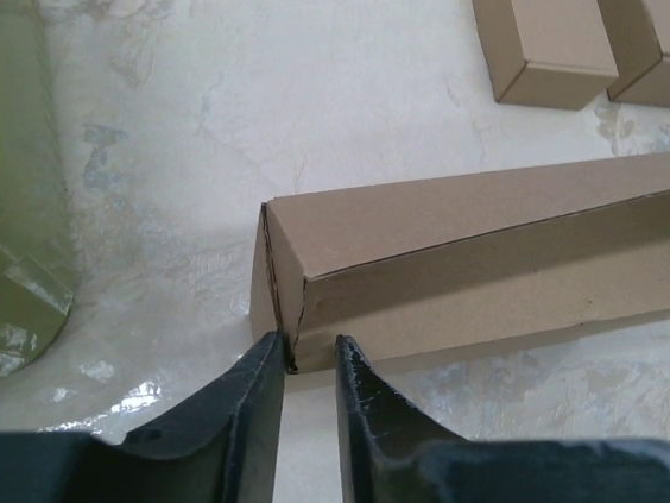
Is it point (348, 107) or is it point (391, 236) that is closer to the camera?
point (391, 236)

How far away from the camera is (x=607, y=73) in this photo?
1.337 feet

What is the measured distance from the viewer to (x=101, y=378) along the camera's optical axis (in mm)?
297

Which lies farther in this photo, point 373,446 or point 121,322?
point 121,322

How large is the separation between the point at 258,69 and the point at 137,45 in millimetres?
101

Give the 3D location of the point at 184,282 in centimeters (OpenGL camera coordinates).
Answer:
(-10.7, -2.2, -32.8)

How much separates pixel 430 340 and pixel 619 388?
0.955 ft

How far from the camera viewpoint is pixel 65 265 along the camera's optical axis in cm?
27.5

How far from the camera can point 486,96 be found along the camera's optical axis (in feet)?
1.443

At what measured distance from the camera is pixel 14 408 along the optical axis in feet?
0.924

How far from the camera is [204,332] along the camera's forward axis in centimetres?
31.9

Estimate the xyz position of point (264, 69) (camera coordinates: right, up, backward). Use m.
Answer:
(-0.061, 0.157, -0.404)

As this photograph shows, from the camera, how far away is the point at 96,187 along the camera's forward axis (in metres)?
0.340

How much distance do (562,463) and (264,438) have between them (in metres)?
0.048

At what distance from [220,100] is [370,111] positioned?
127 mm

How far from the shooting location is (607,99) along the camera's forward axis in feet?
1.539

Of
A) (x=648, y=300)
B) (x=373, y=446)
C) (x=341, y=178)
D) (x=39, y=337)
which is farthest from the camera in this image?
(x=341, y=178)

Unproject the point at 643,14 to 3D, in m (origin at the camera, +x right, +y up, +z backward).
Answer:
(0.285, 0.218, -0.431)

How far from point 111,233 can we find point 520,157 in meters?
0.350

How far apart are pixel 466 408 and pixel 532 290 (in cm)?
19.1

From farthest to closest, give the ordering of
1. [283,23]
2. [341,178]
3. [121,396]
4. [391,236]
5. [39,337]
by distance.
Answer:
[283,23], [341,178], [121,396], [39,337], [391,236]

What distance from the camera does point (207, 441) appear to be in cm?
6.7

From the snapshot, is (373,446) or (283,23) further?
(283,23)
